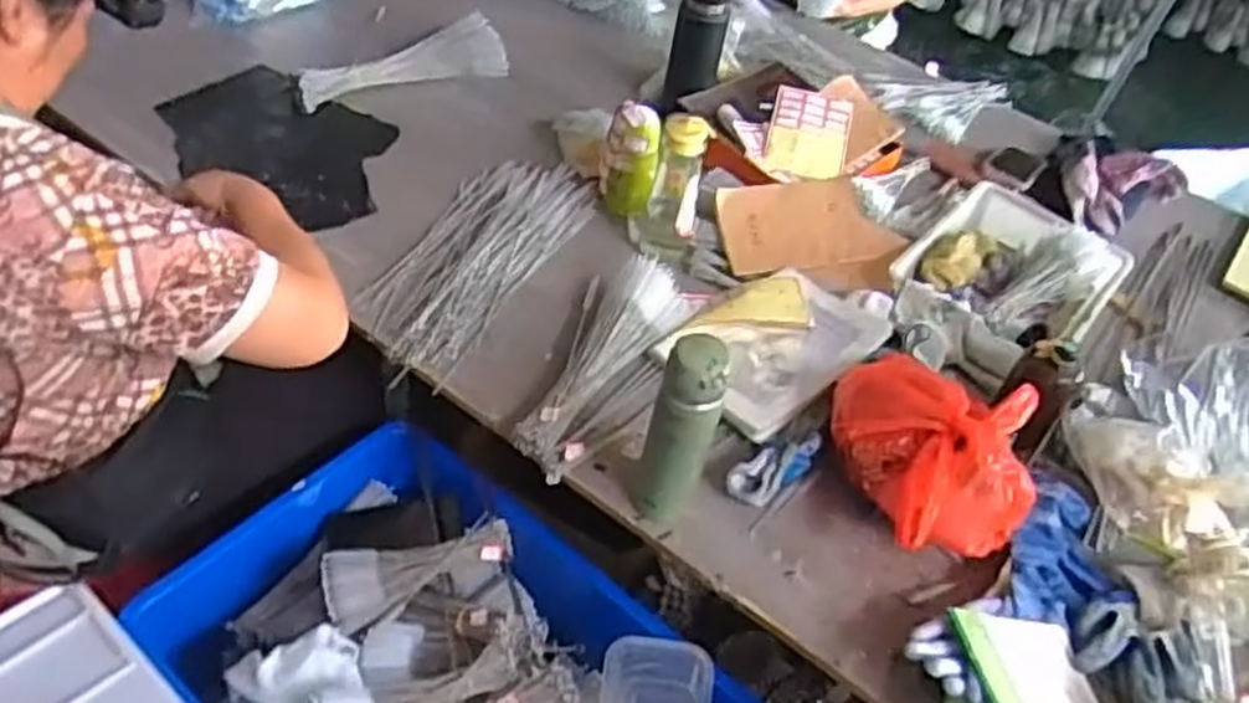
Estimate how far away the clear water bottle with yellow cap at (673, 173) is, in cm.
125.8
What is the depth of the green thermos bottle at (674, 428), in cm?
95.2
